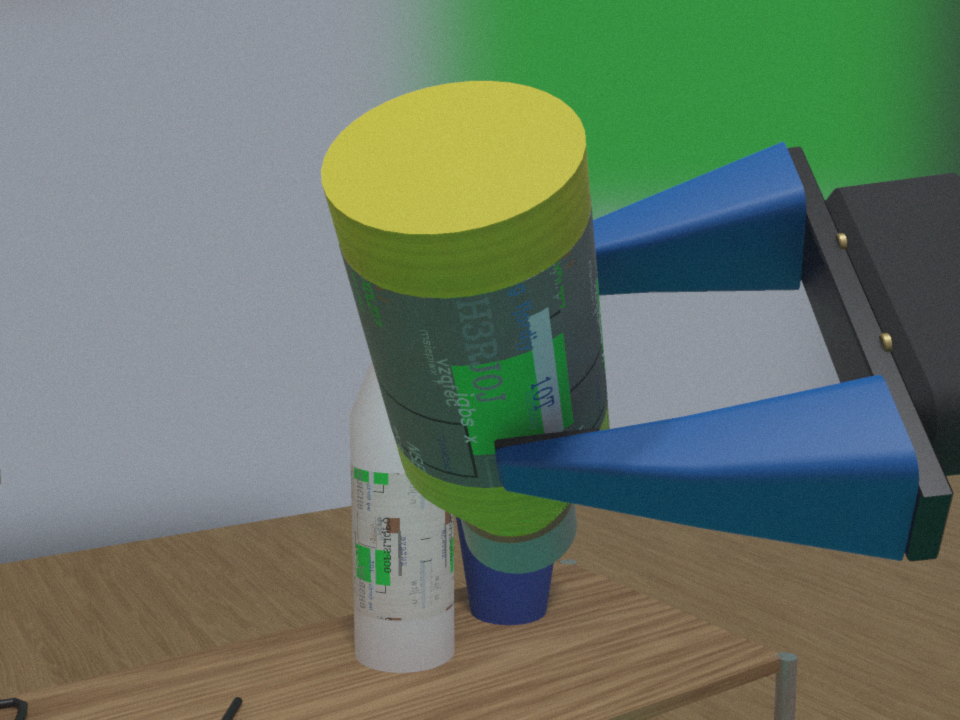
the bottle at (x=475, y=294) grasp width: 1.9 in
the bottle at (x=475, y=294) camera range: 8.1 in
